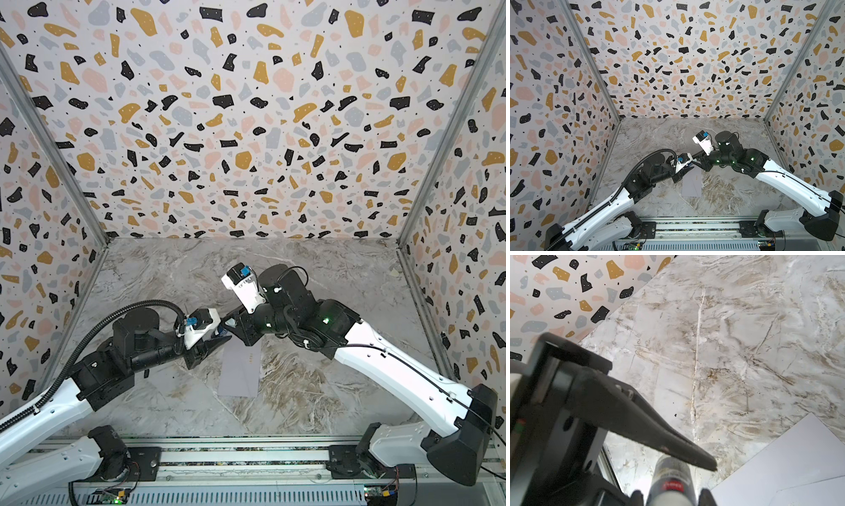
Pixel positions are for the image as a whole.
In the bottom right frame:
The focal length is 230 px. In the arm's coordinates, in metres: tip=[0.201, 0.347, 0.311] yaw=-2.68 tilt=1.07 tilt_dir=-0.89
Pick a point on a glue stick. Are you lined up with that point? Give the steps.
Glue stick: pixel (669, 487)
Where the gripper would land if lowered vertically: (668, 502)
Error right in the image ≈ 0.000 m
Error up in the image ≈ 0.005 m
Image right, in the arm's axes = (cos(yaw), sin(yaw)) = (cos(-2.68), sin(-2.68)) = (-0.895, -0.445)
Image up, in the arm's axes = (-sin(yaw), cos(yaw)) = (0.445, -0.895)
Move = error right · image right + error up · image up = 0.000 · (-0.895, -0.445) + 0.005 · (0.445, -0.895) = (0.002, -0.004) m
New position = tip + move = (0.201, 0.347) + (0.002, -0.004) = (0.203, 0.343) m
Distance to move = √(0.002² + (-0.004)²) = 0.004 m
Lined up (within 0.02 m)? 0.004 < 0.02, so yes
